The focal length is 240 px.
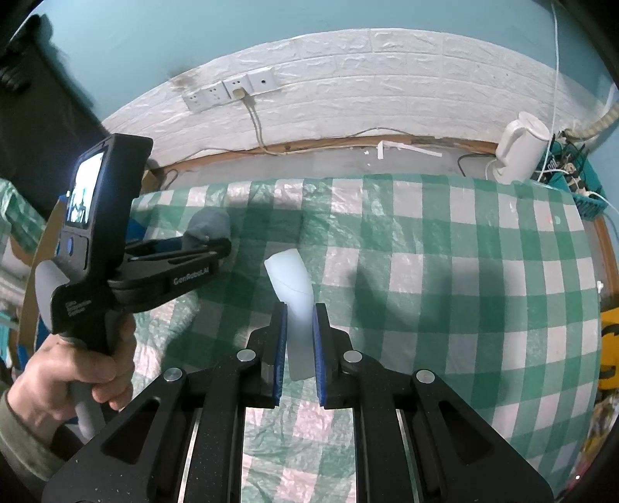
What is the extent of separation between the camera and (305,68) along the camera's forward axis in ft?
1.735

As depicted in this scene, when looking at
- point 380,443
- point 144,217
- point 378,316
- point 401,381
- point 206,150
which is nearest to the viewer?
point 380,443

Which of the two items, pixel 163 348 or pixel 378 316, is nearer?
pixel 378 316

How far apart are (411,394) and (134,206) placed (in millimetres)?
409

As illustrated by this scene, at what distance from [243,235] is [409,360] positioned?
7.75 inches

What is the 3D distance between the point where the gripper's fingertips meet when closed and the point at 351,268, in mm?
93

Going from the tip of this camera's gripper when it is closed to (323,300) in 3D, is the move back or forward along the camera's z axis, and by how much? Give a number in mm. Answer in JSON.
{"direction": "forward", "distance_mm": 76}

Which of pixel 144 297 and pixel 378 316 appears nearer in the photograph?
pixel 144 297

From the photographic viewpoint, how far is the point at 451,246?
0.190 metres

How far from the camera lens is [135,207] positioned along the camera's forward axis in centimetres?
30.9

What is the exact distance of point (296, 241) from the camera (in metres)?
0.228

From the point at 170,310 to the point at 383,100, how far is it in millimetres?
743

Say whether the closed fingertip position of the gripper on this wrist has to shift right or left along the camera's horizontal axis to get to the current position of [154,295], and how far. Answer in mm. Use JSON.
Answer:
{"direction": "left", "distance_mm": 79}

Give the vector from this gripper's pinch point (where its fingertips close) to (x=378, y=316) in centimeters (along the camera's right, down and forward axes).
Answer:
(6.5, 1.9, 6.0)

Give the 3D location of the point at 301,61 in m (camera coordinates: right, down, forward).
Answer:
(0.004, -0.523, 0.509)

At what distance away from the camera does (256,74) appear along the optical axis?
557 mm

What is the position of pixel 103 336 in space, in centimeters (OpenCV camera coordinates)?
(-11.2, 4.9, 9.6)

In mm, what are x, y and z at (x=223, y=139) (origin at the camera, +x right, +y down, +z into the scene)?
(-292, -429, 813)

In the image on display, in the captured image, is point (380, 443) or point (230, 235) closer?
point (380, 443)

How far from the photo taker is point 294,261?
0.129m

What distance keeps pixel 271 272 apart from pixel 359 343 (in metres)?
0.107

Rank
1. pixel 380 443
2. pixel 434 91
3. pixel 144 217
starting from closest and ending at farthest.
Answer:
pixel 380 443 < pixel 144 217 < pixel 434 91

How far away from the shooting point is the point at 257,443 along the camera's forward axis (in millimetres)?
158

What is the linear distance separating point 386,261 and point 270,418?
17.3 cm

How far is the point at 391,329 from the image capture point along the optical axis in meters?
0.182

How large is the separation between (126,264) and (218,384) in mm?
100

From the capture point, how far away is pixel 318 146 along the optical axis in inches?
30.75
